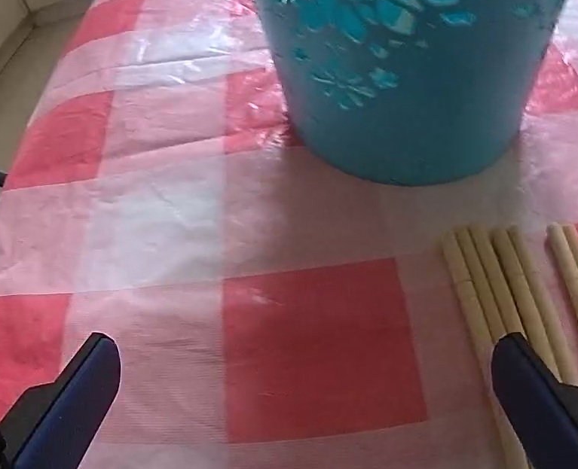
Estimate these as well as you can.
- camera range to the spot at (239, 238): 17 cm
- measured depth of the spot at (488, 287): 14 cm
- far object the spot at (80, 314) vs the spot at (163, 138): the spot at (163, 138)
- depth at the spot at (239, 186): 18 cm
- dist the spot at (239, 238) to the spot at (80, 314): 7 cm
